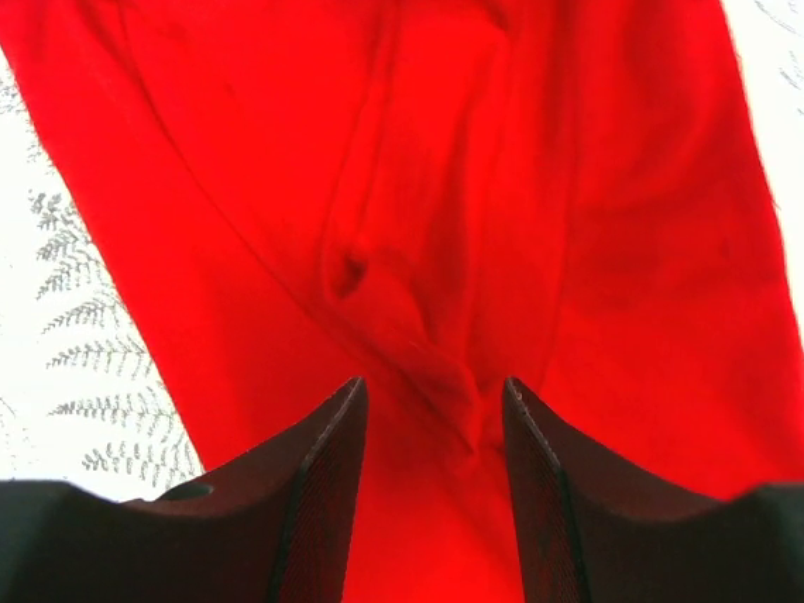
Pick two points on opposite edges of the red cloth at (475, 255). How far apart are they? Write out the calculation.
Actual span ~ 22.8 cm
Edge pixels: (146, 340), (763, 181)
Span in the image = sqrt((763 - 146)**2 + (340 - 181)**2) = 637 px
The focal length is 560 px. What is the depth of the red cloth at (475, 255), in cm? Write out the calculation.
Distance = focal length * actual span / span in the image = 560 * 22.8 / 637 = 20.0 cm
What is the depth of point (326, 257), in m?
0.192
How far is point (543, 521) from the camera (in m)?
0.086
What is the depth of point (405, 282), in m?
0.192
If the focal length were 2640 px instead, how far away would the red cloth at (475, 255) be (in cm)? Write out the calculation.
Distance = focal length * actual span / span in the image = 2640 * 22.8 / 637 = 94.5 cm
